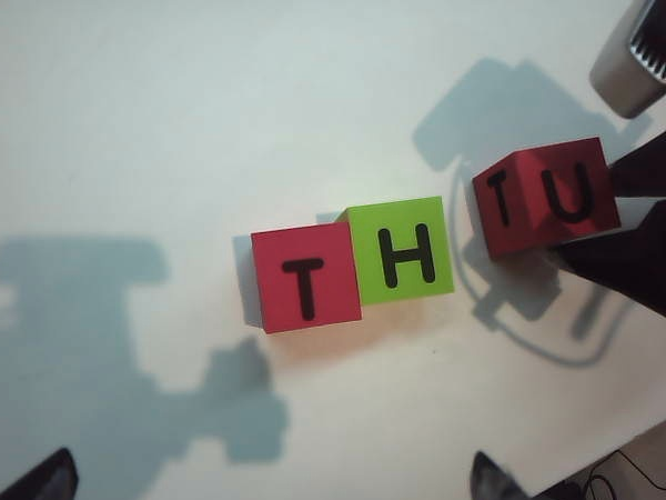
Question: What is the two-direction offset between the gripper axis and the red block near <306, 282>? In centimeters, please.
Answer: 0.1 centimeters right; 4.7 centimeters down

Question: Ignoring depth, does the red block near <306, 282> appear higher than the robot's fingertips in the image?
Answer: yes

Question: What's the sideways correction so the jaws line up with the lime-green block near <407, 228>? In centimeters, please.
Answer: 5.3 centimeters right

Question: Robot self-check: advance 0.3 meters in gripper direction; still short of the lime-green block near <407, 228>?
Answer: no

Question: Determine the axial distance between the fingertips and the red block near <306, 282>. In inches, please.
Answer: 5.8 inches

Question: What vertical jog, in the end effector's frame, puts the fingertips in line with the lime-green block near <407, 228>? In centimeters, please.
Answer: 2.8 centimeters down

